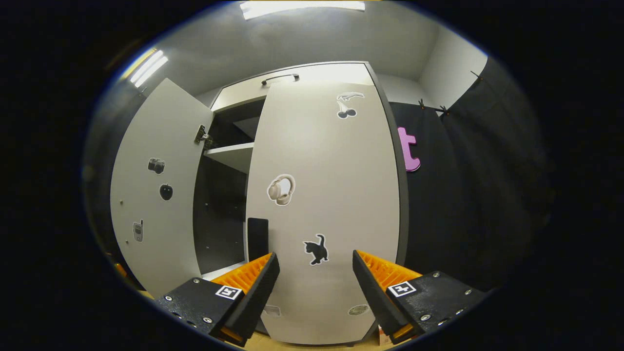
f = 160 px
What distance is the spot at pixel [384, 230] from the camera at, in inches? Its depth is about 8 inches.
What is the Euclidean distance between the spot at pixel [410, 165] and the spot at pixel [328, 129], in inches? Straight line: 21 inches.
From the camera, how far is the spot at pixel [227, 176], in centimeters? Looks like 49 centimeters.
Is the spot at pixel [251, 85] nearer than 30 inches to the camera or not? Yes
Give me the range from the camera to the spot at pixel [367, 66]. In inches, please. About 12 inches.
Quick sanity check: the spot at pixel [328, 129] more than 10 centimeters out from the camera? Yes
